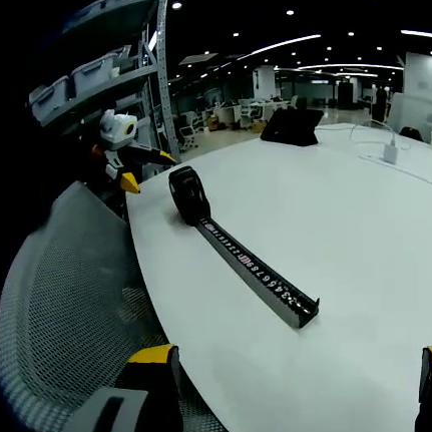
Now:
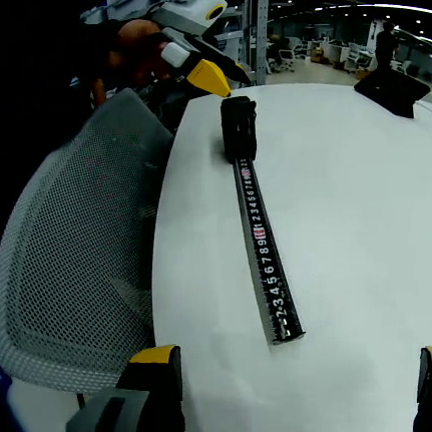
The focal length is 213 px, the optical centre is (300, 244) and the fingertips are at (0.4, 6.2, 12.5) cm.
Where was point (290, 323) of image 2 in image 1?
[304, 303]
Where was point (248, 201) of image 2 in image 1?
[223, 243]
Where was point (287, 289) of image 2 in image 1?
[287, 283]
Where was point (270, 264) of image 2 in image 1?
[264, 274]
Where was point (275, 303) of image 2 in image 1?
[283, 296]
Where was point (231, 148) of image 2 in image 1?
[187, 214]
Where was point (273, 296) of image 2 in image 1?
[279, 293]
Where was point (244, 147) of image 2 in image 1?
[199, 210]
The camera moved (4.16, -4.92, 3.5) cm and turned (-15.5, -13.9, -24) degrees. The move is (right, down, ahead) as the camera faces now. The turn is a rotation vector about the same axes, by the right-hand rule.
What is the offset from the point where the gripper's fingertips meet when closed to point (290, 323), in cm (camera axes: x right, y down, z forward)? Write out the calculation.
In image 1: (304, 303)
Lens distortion: small
Without the rotation = (304, 303) rotated by (15.5, 13.9, 24) degrees = (342, 253)
Shift in y = 253 - 323 = -70 px
Pixels from centre = 253 - 244 = 9 px
Depth = (focal length * move down - pixels from centre * move ahead) / shift = (213 * (-4.92) - 9 * 3.5) / (-70) = (-1047.96 - 31.5) / (-70) = -1079.46 / (-70) = 15.4 cm
Right of the camera ≈ -0.7 cm
Down from the camera ≈ 6.0 cm
From the fingertips = (right, down, depth) - fingertips = (-0.7, 6.0, 15.4) - (0.4, 6.2, 12.5) = (-1.1, -0.2, 2.9) cm
Would closing now pinch that exact spot? no
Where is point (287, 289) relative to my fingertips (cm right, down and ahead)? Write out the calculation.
In image 1: (287, 283)
Lens distortion: small
Without the rotation = (287, 283) rotated by (15.5, 13.9, 24) degrees = (335, 229)
Shift in y = 229 - 289 = -60 px
Pixels from centre = 229 - 244 = -15 px
Depth = (focal length * move down - pixels from centre * move ahead) / shift = (213 * (-4.92) - (-15) * 3.5) / (-60) = (-1047.96 - (-52.5)) / (-60) = -995.46 / (-60) = 16.6 cm
Right of the camera = (x - centre x) * depth / focal length = (287 - 300) * 16.6 / 213 = -1.0 cm
Down from the camera = (y - centre y) * depth / focal length = (289 - 244) * 16.6 / 213 = 3.5 cm
From the fingertips = (right, down, depth) - fingertips = (-1.0, 3.5, 16.6) - (0.4, 6.2, 12.5) = (-1.4, -2.7, 4.1) cm
Would closing now pinch that exact spot? no
